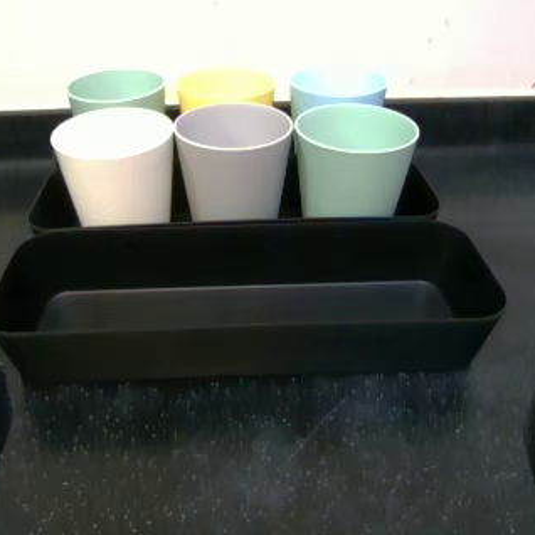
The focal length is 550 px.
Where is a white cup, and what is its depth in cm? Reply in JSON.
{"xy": [113, 140], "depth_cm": 35.6}
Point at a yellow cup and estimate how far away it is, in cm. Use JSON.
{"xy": [219, 86], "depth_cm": 40.2}
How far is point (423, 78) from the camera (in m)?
0.469
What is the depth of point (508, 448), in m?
0.246
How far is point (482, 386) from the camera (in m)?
0.276
